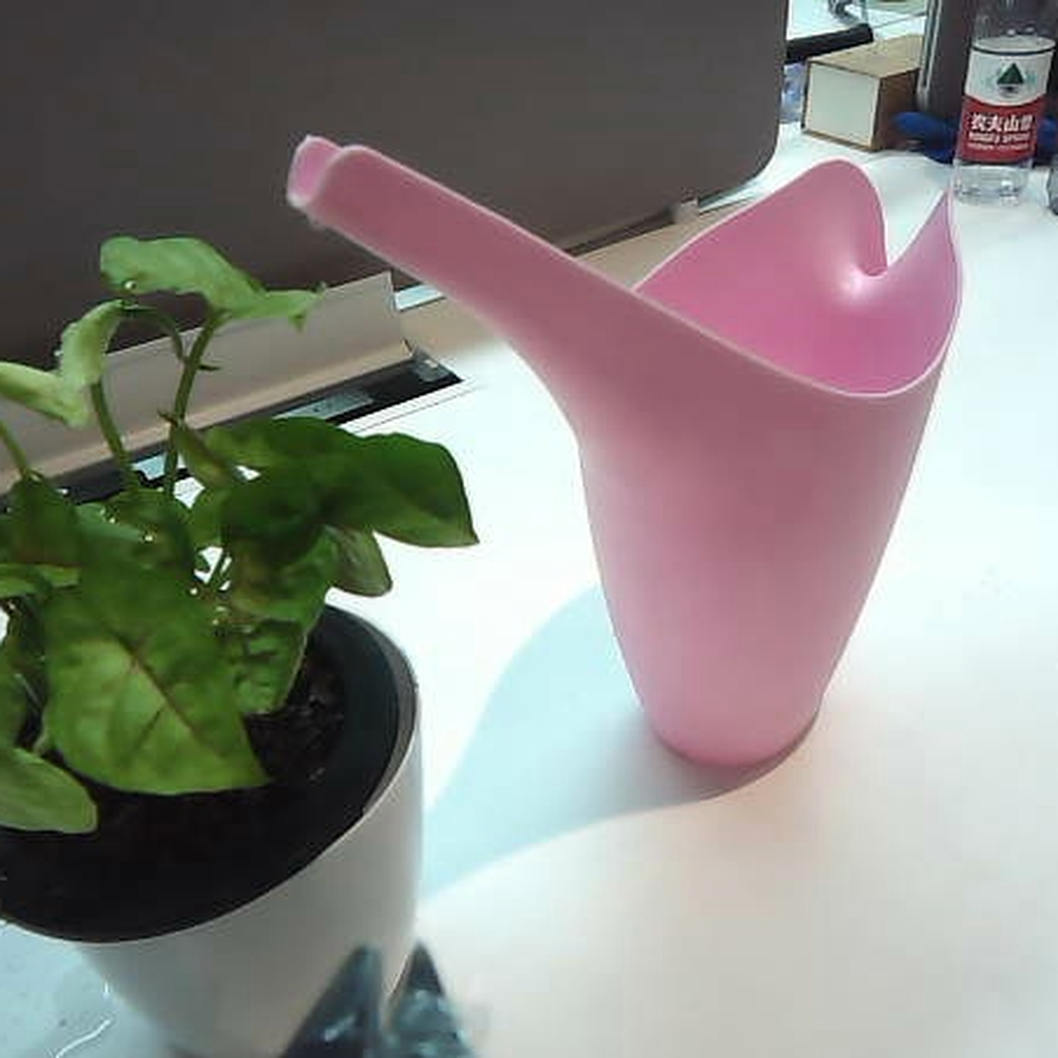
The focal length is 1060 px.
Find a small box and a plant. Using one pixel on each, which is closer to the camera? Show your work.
Small box: pixel (862, 87), depth ≈ 106.7 cm
Plant: pixel (160, 614), depth ≈ 22.8 cm
Compare the depths: 22.8 < 106.7
Closer: plant
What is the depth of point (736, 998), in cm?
37.5
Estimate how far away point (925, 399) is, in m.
0.34
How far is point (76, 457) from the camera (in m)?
0.73
